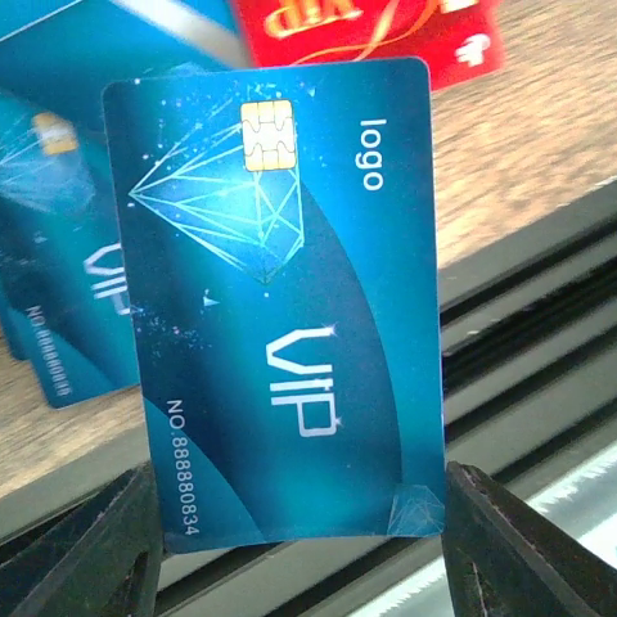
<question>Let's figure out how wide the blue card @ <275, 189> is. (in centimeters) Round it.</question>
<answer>Maybe 5 centimeters.</answer>
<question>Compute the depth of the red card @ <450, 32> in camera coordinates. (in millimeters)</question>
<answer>That's 166 millimeters.</answer>
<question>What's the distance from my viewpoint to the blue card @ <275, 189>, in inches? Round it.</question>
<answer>Around 3 inches.</answer>
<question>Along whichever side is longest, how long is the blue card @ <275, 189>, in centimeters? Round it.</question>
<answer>8 centimeters, roughly.</answer>
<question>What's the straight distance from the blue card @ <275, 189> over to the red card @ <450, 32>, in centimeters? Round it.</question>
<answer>I'd say 12 centimeters.</answer>
